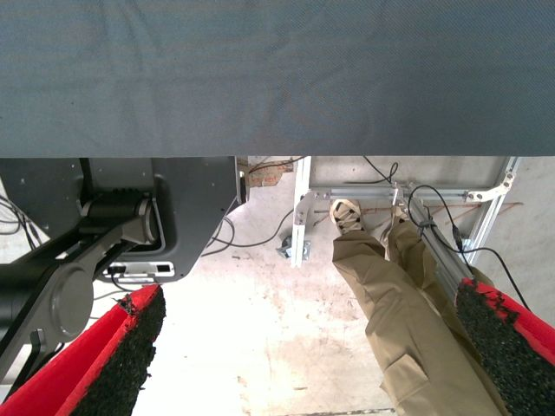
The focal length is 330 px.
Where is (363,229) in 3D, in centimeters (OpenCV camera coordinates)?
(33.5, 10.6, 137.4)

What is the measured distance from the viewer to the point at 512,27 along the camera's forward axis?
211 mm

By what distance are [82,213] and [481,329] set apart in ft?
3.339

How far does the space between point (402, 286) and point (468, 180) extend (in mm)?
643

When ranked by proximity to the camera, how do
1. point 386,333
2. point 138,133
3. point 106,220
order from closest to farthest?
1. point 138,133
2. point 386,333
3. point 106,220

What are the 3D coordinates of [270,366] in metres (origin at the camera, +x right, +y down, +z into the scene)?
(-0.073, 0.947, 1.928)

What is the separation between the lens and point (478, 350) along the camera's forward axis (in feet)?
0.288

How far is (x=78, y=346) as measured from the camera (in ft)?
0.229

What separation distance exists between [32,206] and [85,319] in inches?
23.33

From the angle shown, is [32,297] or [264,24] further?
[32,297]

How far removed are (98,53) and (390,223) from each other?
1.356 meters

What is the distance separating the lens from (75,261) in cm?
59.8

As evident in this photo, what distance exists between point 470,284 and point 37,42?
0.867 feet

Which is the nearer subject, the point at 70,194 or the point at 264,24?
the point at 264,24

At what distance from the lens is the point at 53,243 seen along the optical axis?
0.711 meters

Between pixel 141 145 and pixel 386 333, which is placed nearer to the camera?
pixel 141 145

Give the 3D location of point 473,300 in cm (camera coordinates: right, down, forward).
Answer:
(5.1, 2.6, 8.9)

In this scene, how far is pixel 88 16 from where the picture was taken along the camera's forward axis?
19.9 centimetres

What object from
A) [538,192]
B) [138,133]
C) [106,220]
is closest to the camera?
[138,133]

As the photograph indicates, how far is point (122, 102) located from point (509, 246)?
5.862 feet

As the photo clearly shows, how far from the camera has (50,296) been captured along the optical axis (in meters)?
0.495

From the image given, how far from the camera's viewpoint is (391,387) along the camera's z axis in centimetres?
73.5

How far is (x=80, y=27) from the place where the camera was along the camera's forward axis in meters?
0.202
